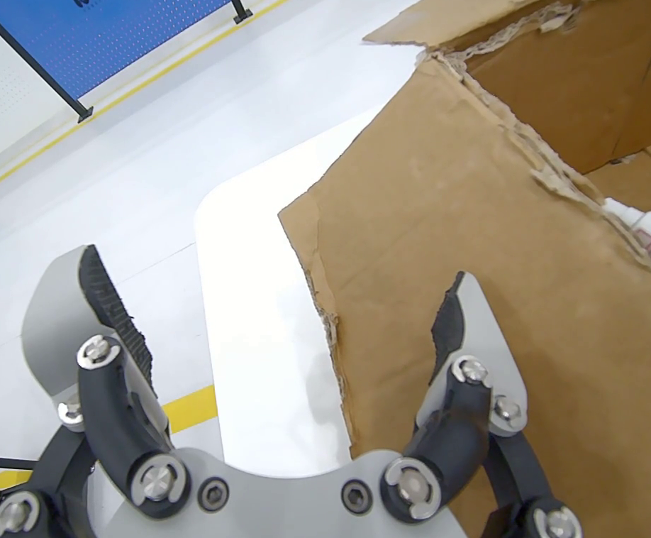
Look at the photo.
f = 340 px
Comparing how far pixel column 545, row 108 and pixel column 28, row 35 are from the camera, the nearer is pixel column 545, row 108.
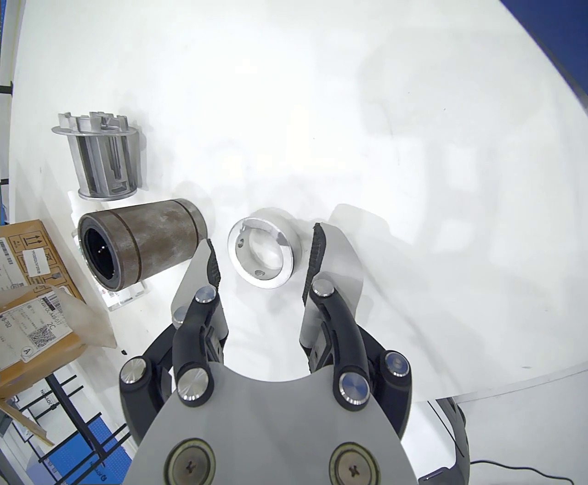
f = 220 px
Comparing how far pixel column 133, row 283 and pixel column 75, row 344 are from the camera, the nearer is pixel column 133, row 283.
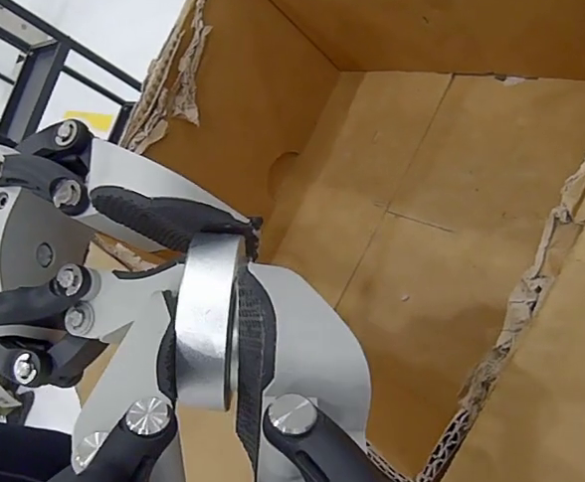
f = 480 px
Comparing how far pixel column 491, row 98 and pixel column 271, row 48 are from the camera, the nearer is pixel column 491, row 98.
